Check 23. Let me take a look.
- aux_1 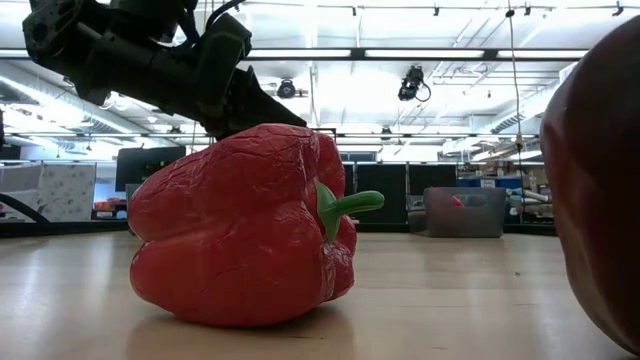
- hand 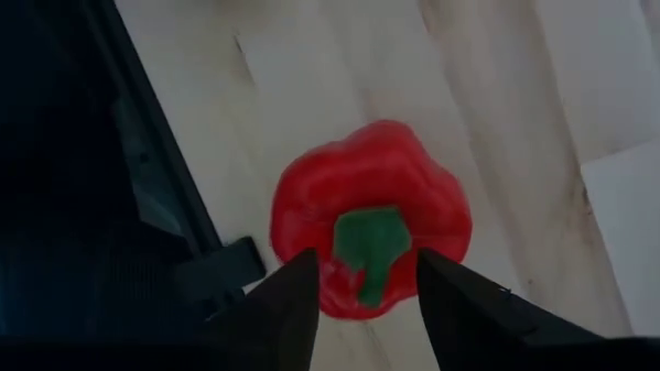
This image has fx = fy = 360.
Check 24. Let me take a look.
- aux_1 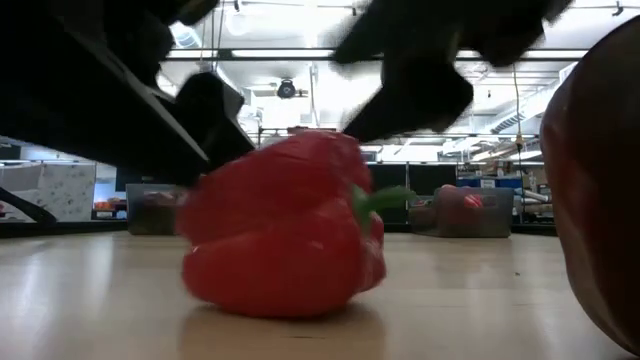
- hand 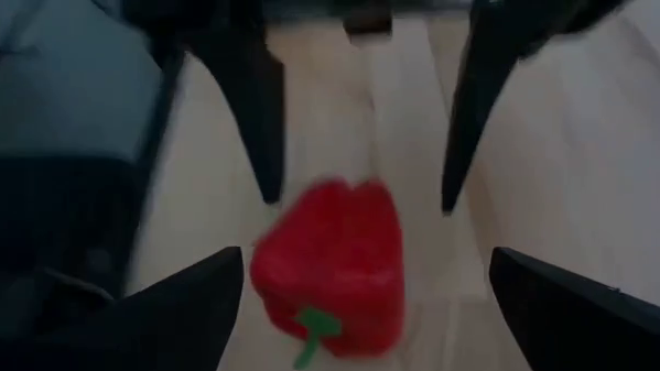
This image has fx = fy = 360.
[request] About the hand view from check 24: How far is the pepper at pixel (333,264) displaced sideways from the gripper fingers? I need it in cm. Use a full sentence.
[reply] Relative to the jaws, the side-to-side position of the pepper at pixel (333,264) is 1.2 cm to the left.
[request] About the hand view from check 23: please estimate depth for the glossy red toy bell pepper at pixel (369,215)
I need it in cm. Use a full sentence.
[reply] Measured from the camera, the glossy red toy bell pepper at pixel (369,215) is 11.5 cm away.
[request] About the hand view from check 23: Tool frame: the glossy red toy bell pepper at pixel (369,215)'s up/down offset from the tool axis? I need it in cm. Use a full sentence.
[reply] Aligning the fingers with the glossy red toy bell pepper at pixel (369,215), as seen in the wrist camera, takes a vertical move of 1.1 cm up.
